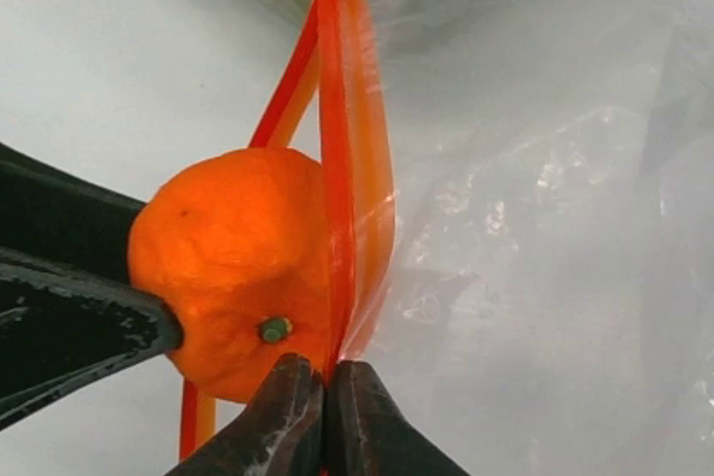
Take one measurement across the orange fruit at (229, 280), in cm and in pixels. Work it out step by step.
Physical size ≈ 6.5 cm
Edge pixels: (222, 155), (236, 400)
Size in the image = √((236 − 222)² + (400 − 155)²) = 245 px
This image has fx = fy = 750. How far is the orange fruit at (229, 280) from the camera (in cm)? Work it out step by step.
Depth = focal length × physical size ÷ size in the image = 750 × 6.5 ÷ 245 = 19.9 cm
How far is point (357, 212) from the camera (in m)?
0.139
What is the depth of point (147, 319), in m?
0.186
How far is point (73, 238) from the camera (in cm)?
22.9
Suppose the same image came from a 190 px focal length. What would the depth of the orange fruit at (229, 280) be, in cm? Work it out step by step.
Depth = focal length × physical size ÷ size in the image = 190 × 6.5 ÷ 245 = 5.0 cm
